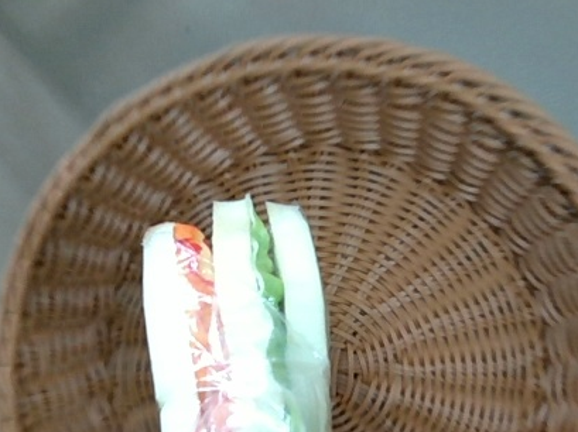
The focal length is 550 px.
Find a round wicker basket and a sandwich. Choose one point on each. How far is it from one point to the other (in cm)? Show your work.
Round wicker basket: pixel (489, 294), depth: about 26.4 cm
Sandwich: pixel (236, 387), depth: about 13.3 cm
Gap across the image: about 11.0 cm
Depth gap = 26.4 - 13.3 = 13.1 cm
Distance = sqrt(gap across the image^2 + depth gap^2) = sqrt(11.0^2 + 13.1^2) = 17.1 cm
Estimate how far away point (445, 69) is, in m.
0.222
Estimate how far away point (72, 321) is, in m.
0.273
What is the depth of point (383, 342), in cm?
27.0
